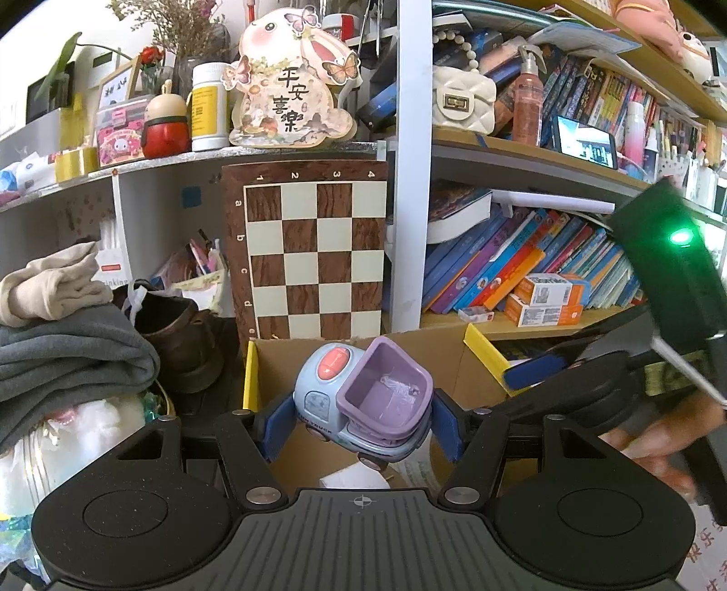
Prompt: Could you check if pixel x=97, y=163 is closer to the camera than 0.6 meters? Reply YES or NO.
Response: YES

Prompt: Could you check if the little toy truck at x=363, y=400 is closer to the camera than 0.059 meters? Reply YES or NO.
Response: NO

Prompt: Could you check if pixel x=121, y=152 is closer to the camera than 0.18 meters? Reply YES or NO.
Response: NO

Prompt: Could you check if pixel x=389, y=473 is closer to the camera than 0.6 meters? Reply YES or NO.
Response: YES

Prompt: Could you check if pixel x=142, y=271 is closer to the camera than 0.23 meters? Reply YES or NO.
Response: NO

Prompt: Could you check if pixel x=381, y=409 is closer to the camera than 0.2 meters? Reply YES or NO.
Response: YES

